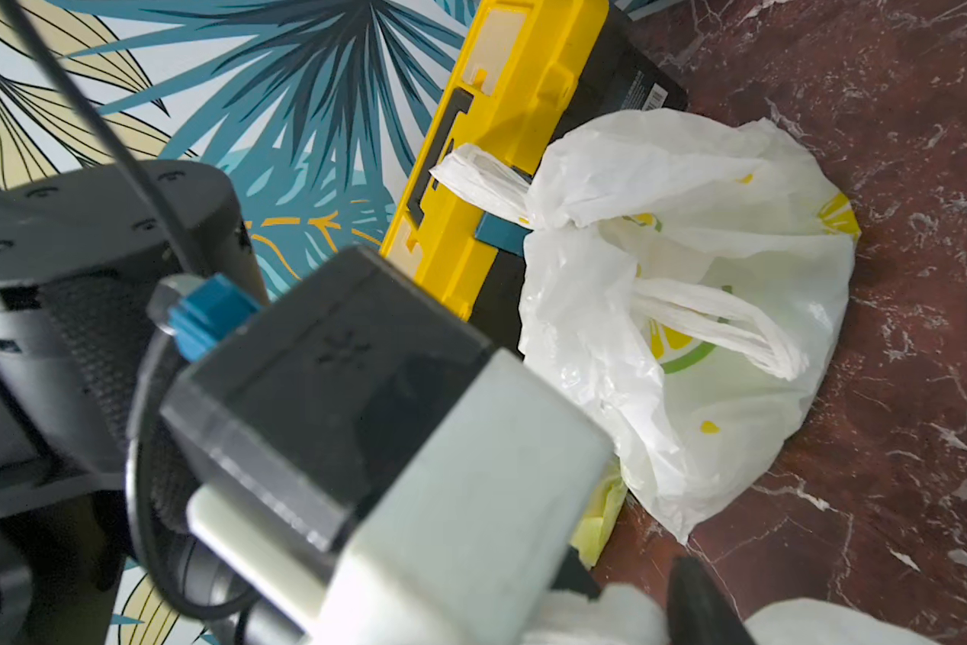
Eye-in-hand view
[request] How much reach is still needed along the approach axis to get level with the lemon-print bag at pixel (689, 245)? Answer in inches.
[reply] Approx. 8.9 in.
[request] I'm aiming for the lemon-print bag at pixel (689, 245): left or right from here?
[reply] Right.
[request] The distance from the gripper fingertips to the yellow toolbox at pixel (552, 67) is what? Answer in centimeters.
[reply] Approx. 38.7 cm.
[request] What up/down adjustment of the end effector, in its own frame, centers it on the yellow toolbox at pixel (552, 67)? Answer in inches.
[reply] 2.0 in up.
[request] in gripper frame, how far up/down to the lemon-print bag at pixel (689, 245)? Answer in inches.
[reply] 1.2 in down.
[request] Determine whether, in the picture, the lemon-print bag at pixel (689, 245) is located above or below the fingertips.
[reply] Above.
